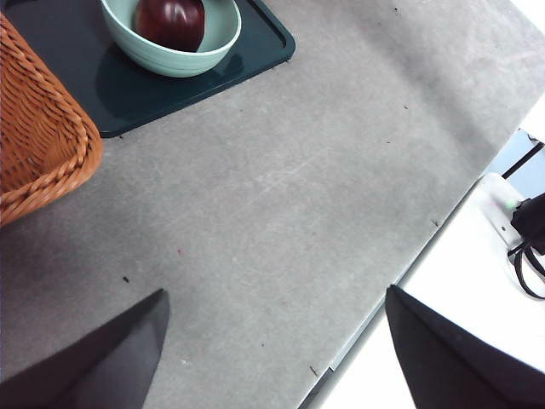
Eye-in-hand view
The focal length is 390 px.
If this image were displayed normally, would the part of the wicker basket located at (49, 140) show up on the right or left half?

left

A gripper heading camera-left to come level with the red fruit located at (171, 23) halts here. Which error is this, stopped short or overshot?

stopped short

